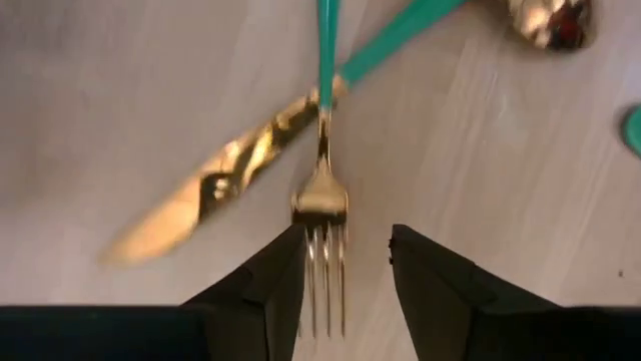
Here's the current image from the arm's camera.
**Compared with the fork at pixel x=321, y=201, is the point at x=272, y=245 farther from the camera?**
No.

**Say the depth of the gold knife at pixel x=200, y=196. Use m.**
0.143 m.

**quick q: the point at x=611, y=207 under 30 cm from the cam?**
Yes.

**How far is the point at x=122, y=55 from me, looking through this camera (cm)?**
13.2 cm.

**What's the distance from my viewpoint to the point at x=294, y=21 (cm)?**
13.6 cm.

